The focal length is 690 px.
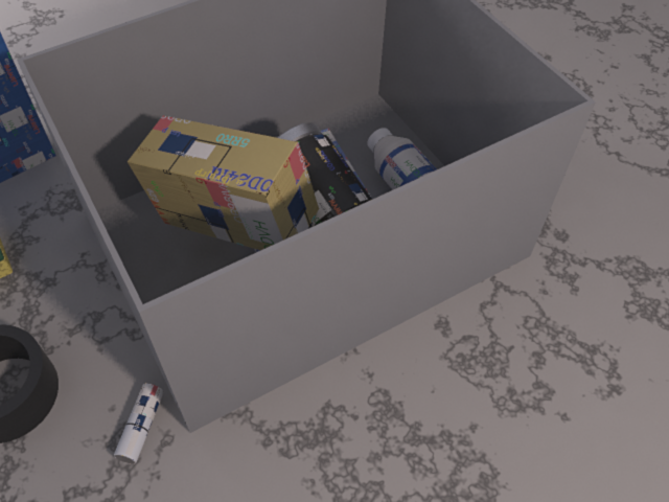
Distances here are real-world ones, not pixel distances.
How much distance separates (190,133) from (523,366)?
1.274 feet

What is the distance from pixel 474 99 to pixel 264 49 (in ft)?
0.748

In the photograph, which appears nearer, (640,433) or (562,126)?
(562,126)

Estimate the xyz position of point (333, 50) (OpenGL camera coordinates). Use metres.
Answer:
(-0.001, 0.231, -0.801)

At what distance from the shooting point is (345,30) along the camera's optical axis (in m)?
0.788

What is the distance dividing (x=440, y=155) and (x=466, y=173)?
28.0cm

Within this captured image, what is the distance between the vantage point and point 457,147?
78.7 cm

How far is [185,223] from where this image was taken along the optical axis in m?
0.683

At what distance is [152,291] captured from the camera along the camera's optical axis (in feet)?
2.366

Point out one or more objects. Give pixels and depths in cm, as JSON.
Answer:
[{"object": "box", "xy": [226, 182], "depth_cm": 59.1}, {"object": "battery", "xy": [139, 424], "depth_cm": 61.9}]

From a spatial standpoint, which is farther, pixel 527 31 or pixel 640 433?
pixel 527 31

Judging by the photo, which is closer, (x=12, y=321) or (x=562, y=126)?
(x=562, y=126)

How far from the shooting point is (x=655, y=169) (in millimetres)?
833

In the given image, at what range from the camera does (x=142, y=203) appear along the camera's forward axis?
79.0 centimetres

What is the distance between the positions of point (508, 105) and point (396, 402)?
11.93 inches

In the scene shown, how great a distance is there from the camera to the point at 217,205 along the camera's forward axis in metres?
0.624

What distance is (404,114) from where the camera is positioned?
86.3 cm

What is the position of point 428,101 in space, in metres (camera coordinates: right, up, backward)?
(0.107, 0.171, -0.801)
